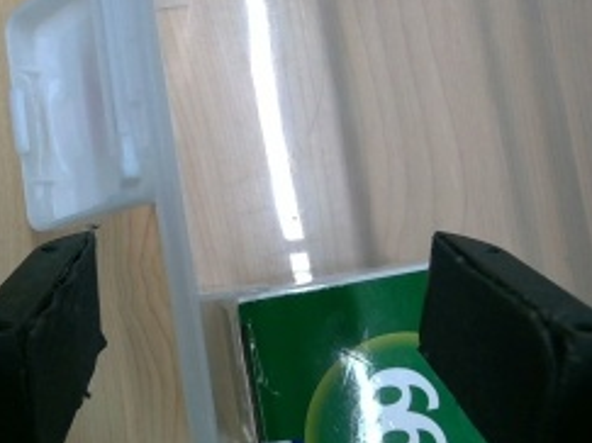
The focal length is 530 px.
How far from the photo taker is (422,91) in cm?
24.2

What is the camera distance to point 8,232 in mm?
196

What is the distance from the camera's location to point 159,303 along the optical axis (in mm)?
207

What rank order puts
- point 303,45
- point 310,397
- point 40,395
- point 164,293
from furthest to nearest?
point 303,45 → point 164,293 → point 310,397 → point 40,395

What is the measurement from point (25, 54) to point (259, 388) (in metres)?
0.12

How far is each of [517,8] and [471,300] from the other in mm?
212

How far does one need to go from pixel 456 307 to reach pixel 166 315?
0.458 ft

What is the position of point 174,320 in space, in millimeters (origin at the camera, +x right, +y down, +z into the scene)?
(-49, 40, 207)

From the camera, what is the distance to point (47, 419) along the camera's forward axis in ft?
0.22

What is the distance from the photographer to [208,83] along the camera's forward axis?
22.1cm

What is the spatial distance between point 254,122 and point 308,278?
0.226 ft

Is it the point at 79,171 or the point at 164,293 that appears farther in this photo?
the point at 164,293

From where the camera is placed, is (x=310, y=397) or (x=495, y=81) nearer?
(x=310, y=397)

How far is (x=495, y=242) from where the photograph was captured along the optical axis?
0.791 ft

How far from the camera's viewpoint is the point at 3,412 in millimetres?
63

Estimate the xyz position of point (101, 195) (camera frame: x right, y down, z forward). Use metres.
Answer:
(-0.051, -0.007, 0.132)

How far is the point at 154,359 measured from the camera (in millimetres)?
204
